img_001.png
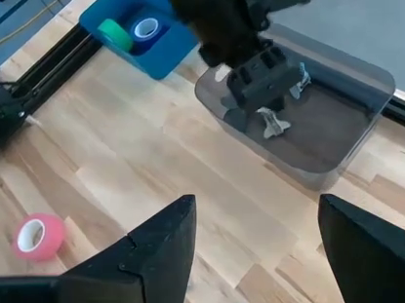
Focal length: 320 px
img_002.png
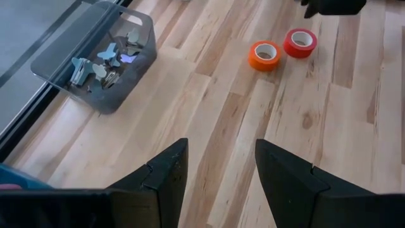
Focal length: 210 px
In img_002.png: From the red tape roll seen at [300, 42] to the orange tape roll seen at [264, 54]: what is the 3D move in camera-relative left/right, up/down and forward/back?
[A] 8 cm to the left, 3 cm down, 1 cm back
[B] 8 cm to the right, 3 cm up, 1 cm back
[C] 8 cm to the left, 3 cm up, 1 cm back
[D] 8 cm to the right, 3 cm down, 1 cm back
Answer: [A]
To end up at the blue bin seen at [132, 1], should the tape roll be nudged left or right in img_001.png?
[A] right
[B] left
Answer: [A]
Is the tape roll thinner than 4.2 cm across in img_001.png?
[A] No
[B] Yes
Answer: [A]
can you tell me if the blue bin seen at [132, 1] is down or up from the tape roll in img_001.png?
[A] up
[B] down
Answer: [A]
